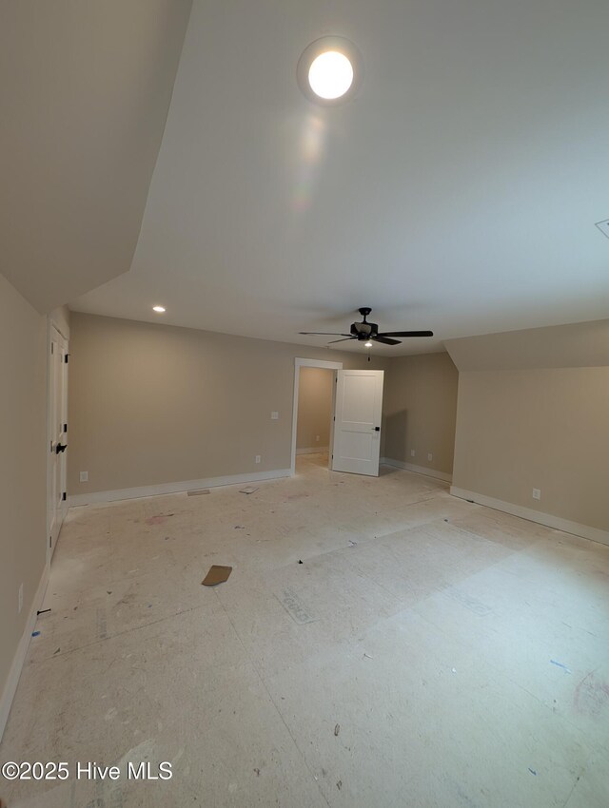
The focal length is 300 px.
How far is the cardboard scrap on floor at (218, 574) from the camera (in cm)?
240.4
